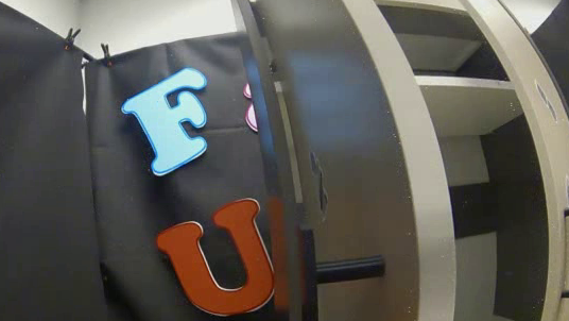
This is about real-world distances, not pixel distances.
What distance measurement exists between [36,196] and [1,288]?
257 millimetres

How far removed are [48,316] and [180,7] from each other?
1727 mm

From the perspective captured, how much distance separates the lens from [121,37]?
5.136 ft

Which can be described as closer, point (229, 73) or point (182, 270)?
point (182, 270)

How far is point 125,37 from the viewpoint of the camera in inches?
61.66

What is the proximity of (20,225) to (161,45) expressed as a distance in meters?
0.792

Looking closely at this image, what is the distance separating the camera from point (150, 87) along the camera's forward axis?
997 millimetres

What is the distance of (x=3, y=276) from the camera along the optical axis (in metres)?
0.455

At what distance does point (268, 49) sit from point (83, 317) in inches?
31.16

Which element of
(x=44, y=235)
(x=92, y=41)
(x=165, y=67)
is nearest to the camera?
(x=44, y=235)

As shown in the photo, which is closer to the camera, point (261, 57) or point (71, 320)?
point (261, 57)

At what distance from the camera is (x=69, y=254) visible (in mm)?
674

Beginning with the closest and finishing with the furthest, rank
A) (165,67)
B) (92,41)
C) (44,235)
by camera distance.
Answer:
(44,235), (165,67), (92,41)

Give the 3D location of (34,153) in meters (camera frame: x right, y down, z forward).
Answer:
(-0.553, -0.040, 0.630)

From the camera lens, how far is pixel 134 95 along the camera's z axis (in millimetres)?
985

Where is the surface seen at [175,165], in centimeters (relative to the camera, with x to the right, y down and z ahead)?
(-30.3, 1.3, 93.3)

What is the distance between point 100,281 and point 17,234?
31.9 cm

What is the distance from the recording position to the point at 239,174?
3.085 ft

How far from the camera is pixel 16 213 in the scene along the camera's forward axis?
538 millimetres

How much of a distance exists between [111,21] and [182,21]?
0.410 metres

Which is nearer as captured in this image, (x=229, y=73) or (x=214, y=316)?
(x=214, y=316)

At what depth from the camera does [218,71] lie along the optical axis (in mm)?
1030

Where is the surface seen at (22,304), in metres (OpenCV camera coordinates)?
(-0.506, 0.320, 0.478)
